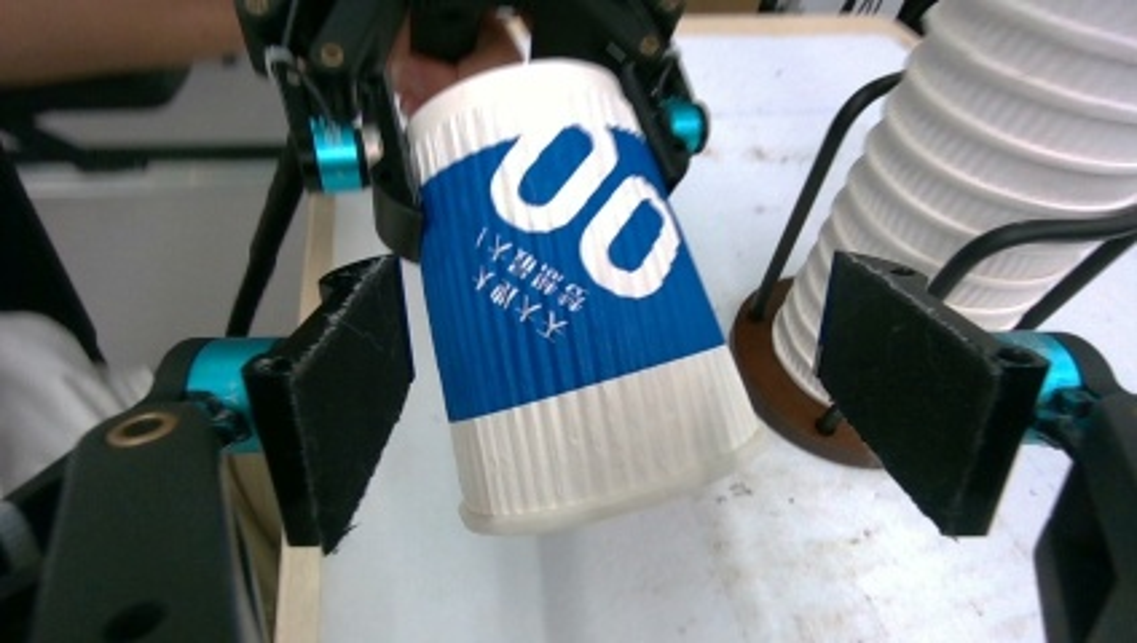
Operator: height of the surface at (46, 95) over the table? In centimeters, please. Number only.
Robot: 3.6
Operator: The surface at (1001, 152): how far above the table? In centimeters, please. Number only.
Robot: 13.8
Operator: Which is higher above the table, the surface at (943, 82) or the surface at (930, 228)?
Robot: surface at (943, 82)
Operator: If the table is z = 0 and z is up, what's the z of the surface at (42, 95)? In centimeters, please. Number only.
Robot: 3.6
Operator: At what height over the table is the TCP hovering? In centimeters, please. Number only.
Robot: 13.1
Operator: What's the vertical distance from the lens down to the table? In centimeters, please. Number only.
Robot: 21.9
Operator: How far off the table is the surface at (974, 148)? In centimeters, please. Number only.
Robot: 13.6
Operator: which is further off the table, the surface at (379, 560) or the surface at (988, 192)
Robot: surface at (988, 192)
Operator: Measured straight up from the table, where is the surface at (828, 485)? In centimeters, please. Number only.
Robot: 0.0
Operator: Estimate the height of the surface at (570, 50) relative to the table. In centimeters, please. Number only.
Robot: 14.5
